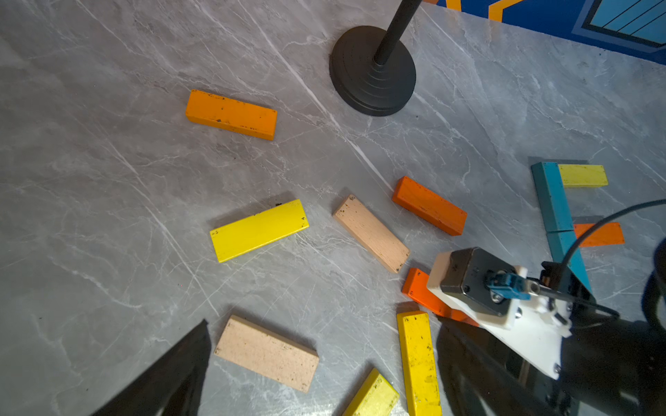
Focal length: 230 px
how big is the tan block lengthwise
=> 8.8cm.
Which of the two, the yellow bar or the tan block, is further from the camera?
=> The yellow bar.
